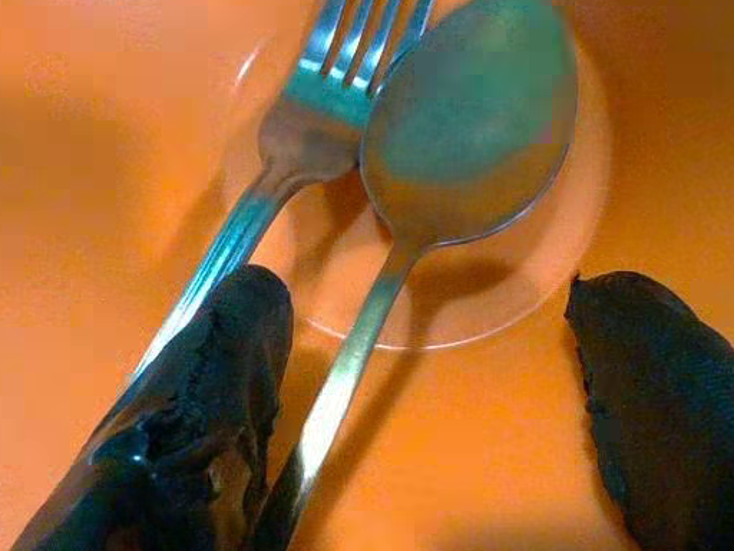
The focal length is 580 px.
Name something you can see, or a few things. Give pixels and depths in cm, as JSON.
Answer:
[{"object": "steel fork", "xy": [343, 71], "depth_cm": 12.4}]

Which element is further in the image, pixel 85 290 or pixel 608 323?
pixel 85 290

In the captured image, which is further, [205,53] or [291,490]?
[205,53]

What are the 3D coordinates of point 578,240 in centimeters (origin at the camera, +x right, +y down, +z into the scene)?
(4.4, -0.7, 12.0)

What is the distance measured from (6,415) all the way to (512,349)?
8.8cm

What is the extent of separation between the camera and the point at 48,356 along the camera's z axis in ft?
0.35

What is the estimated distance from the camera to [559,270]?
0.12 metres

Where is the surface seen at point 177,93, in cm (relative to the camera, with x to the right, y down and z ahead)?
(-4.4, -4.2, 13.7)

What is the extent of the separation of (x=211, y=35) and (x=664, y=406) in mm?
121

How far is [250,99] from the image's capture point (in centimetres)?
13.4

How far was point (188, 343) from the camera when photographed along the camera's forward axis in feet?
0.24

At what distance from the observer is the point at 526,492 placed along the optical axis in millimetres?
94

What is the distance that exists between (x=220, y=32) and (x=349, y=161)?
1.75 inches

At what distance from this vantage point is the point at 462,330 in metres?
0.12

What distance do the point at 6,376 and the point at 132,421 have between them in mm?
55

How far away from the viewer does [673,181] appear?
0.355ft

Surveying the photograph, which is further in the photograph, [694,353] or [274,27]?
[274,27]

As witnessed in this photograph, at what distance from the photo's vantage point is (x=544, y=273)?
119 mm
